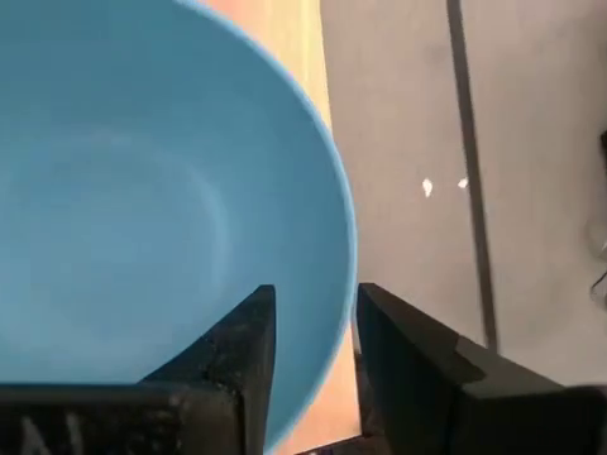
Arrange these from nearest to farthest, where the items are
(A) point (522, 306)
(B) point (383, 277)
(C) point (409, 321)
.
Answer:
(C) point (409, 321)
(B) point (383, 277)
(A) point (522, 306)

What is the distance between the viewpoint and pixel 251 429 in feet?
0.221

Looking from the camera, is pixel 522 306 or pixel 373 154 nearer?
pixel 373 154

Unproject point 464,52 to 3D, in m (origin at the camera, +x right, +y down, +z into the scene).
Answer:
(0.619, -0.677, 1.626)

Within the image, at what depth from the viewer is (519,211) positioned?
1681 millimetres

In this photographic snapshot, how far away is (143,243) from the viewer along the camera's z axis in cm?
17.4

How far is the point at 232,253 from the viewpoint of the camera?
17.9 cm

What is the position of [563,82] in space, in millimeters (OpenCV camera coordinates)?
(1116, -625, 1839)

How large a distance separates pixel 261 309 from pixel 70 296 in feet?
0.387

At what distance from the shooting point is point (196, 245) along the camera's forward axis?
18.0 cm

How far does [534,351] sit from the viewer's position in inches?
65.59

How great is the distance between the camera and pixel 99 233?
0.169m

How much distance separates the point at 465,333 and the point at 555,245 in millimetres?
584

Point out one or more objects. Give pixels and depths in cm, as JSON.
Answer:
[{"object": "blue bowl", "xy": [96, 216], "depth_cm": 16.8}]

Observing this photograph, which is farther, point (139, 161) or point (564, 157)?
point (564, 157)

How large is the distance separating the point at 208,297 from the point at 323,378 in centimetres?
7.3

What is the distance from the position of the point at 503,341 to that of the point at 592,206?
762 mm

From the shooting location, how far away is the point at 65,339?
162 mm
